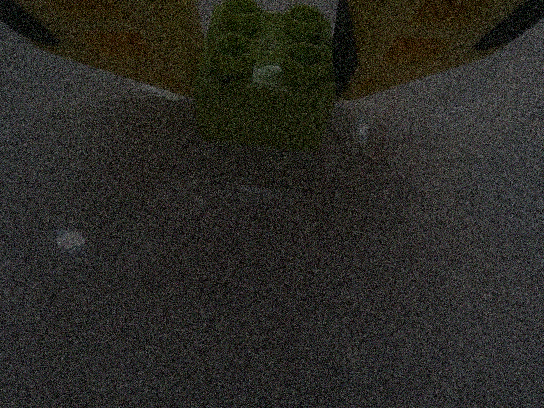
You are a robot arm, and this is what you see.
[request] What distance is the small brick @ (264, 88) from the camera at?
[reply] I'd say 7.4 centimetres.
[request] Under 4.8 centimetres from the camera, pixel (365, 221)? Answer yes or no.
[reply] no
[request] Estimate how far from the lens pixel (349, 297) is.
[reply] Around 7.0 centimetres.
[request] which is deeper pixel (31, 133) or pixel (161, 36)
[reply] It's pixel (31, 133).
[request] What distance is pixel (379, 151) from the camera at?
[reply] 9.2 centimetres, roughly.
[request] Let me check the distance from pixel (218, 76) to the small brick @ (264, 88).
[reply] Straight line: 1.1 centimetres.
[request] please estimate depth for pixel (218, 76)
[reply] Depth: 7.4 centimetres.
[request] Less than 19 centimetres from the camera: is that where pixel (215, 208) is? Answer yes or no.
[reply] yes
